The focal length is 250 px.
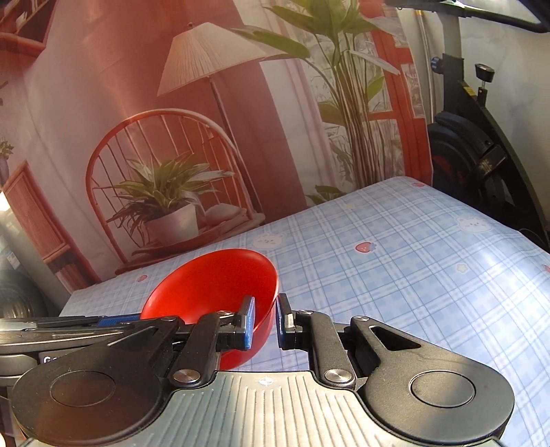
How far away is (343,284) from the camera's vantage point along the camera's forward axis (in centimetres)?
32.4

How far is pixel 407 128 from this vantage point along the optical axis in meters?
0.55

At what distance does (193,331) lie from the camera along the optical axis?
7.9 centimetres

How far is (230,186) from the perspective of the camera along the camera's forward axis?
0.61 metres

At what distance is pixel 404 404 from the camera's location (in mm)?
42

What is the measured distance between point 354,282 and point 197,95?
0.48m

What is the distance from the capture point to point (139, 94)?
0.46 m

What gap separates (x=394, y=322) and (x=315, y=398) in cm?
24.6

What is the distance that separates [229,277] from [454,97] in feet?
2.50

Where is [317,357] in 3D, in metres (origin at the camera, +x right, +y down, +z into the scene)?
(0.015, 0.032, 0.065)

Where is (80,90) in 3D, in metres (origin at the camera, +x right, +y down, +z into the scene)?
(-0.435, -0.357, 0.415)

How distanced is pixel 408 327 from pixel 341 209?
29.2cm

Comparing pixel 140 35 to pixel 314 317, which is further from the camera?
pixel 140 35

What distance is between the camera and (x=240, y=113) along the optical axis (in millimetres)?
516

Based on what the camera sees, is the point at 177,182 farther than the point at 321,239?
Yes

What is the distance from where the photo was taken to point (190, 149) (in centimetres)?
54.4

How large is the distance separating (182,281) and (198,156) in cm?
42.6

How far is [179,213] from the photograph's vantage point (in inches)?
24.41

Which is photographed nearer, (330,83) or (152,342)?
(152,342)

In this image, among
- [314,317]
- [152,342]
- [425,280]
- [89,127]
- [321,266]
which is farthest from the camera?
[89,127]

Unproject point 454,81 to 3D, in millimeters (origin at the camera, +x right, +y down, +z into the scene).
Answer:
(525, -433, 449)

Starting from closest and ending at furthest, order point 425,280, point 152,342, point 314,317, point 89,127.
point 152,342 < point 314,317 < point 425,280 < point 89,127

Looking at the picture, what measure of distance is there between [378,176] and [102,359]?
69.6 centimetres
